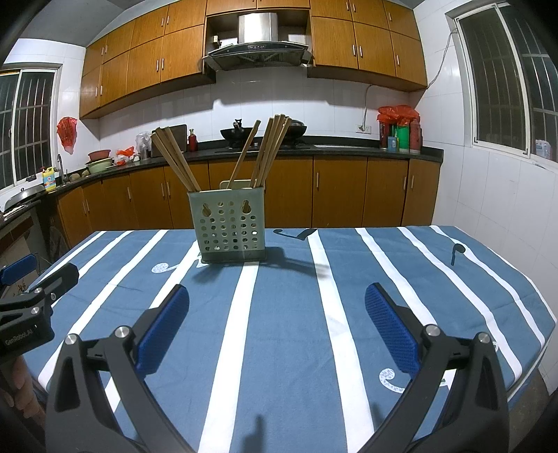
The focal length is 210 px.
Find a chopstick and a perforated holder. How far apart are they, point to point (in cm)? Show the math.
Chopstick: pixel (270, 123), depth ≈ 28.1 cm
Perforated holder: pixel (227, 217), depth ≈ 36.9 cm
Gap across the image ≈ 15.3 cm
Depth gap = 36.9 − 28.1 = 8.8 cm
Distance = √(gap across the image² + depth gap²) = √(15.3² + 8.8²) = 17.7 cm
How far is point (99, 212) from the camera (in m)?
1.50
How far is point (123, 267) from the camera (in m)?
0.37
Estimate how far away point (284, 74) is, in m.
1.69
